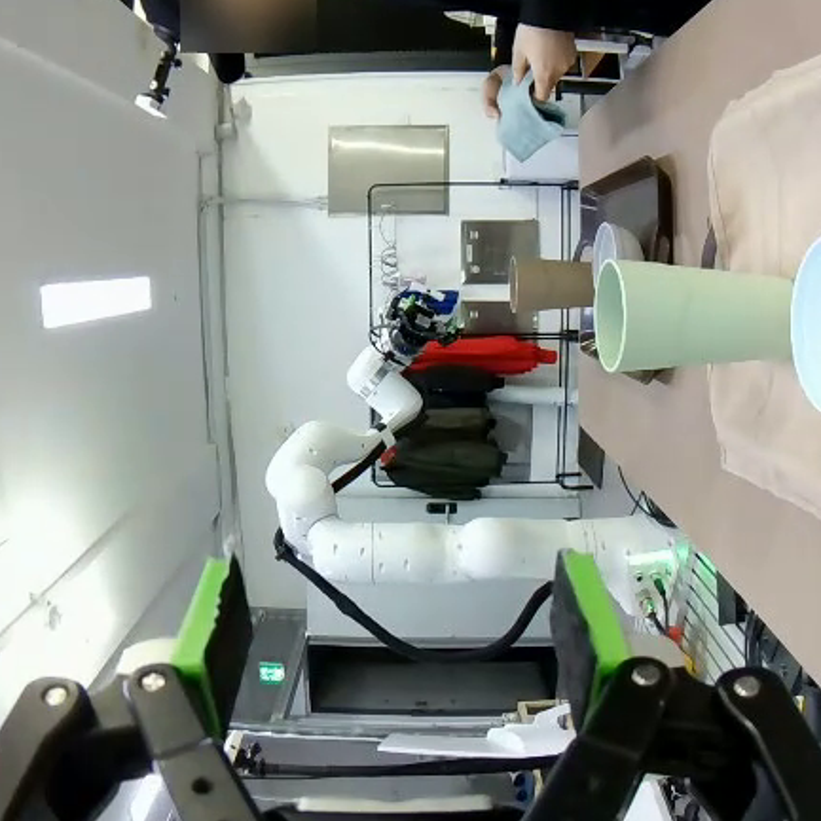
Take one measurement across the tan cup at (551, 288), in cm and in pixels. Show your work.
Actual size ≈ 7.1 cm
Opposite edges: (551, 260), (551, 308)
Apparent size = 308 − 260 = 48 px
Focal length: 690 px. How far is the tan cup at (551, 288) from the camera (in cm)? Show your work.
Distance from the camera = focal length × actual size / apparent size = 690 × 7.1 / 48 = 102.1 cm
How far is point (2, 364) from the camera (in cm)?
220.3
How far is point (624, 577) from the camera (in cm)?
110.1
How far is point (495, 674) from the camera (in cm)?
553.2
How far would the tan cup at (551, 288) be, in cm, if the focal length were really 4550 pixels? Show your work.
Distance from the camera = focal length × actual size / apparent size = 4550 × 7.1 / 48 = 673.0 cm
